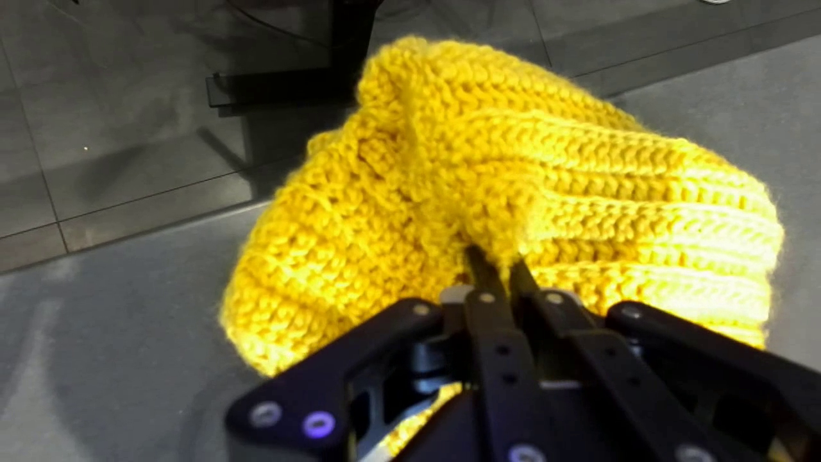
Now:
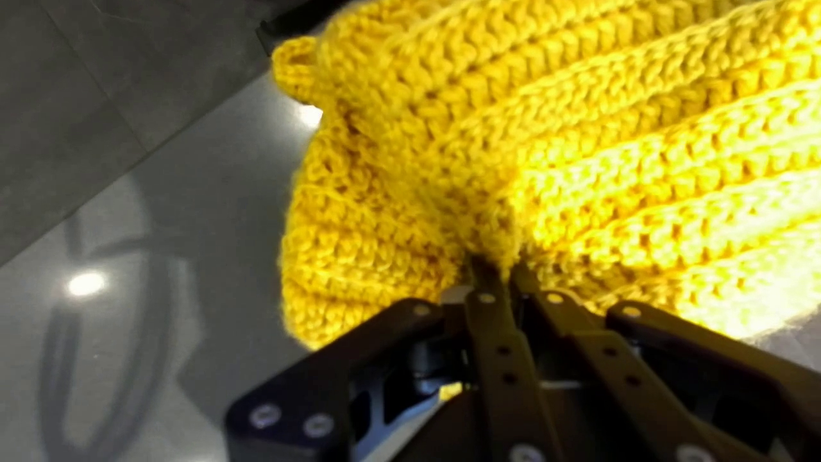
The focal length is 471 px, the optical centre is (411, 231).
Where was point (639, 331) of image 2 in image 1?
on the gripper
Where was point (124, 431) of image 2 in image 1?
out of view
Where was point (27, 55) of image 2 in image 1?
out of view
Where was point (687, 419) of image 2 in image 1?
on the gripper
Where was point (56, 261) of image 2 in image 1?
out of view
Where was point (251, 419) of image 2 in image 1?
on the gripper
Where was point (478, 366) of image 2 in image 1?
on the gripper
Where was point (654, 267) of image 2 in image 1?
out of view
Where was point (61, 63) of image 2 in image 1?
out of view
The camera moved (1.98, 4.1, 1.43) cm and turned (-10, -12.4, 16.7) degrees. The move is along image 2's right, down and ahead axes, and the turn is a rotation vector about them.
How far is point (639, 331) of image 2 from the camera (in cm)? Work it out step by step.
In image 1: it moves with the camera, so can't triangulate
Depth ≈ 11.4 cm
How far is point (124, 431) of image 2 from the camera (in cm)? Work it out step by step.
In image 1: out of view, so can't triangulate
Depth ≈ 20.9 cm
